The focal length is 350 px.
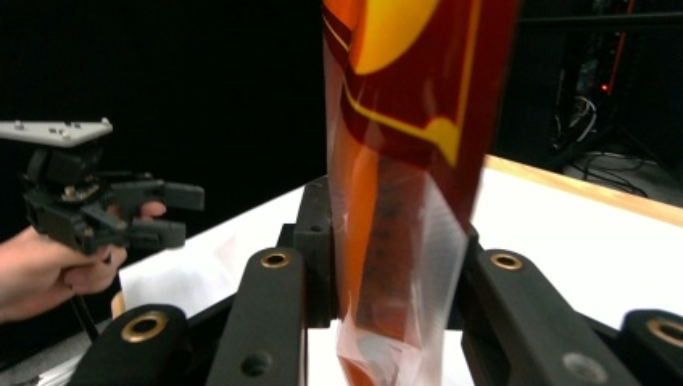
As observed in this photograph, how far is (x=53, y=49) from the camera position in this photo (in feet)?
2.72

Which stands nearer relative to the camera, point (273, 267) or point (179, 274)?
point (273, 267)

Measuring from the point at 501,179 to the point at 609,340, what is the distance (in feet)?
1.52

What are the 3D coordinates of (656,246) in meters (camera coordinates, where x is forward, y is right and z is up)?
(0.337, 0.306, -0.053)

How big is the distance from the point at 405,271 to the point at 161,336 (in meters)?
0.04

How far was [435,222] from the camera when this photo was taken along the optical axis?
2.35 inches

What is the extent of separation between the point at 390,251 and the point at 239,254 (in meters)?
0.41

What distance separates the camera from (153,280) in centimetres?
42.6

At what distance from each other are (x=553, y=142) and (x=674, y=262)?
1.40 meters

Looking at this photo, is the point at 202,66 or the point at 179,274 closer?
the point at 179,274

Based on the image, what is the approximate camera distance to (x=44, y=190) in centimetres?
28.7

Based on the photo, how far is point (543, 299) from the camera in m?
0.06

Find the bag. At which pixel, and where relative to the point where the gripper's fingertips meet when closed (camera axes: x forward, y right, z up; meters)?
(411,121), offset (-0.060, 0.002, 0.017)

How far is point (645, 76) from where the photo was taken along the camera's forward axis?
1389 mm

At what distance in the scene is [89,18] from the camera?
0.85m

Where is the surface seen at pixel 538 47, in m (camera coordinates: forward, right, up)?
(1.266, 0.721, 0.530)

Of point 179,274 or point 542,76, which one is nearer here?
point 179,274

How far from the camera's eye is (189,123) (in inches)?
41.04
